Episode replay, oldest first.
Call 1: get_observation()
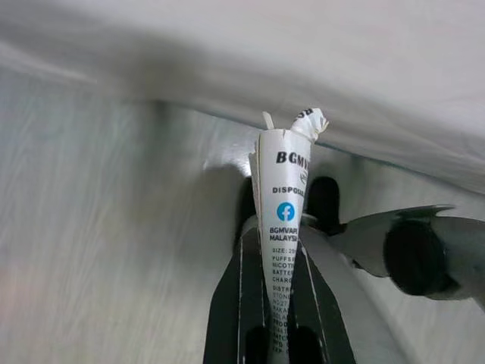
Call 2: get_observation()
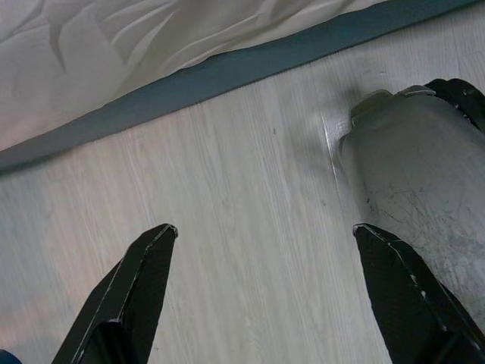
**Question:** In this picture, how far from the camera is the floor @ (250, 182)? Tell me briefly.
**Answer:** Around 55.4 centimeters.

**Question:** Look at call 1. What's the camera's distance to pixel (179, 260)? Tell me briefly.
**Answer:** Approximately 64.4 centimeters.

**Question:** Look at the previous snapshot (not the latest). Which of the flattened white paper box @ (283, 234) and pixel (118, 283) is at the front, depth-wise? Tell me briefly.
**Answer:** The flattened white paper box @ (283, 234), it seems.

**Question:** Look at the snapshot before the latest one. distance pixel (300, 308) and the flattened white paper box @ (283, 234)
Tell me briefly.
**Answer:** About 1.7 centimeters apart.

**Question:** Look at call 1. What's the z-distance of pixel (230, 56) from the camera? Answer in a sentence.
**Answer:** The camera is 23.9 centimeters from pixel (230, 56).

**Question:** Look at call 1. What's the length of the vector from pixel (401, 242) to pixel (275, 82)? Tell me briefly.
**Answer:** Approximately 23.0 centimeters.

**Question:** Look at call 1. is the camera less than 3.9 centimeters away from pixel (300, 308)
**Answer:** no

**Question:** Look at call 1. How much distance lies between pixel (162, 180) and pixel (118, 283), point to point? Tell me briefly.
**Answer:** About 24.1 centimeters.

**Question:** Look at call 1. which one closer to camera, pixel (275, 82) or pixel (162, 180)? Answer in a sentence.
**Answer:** Pixel (275, 82) sits closer.

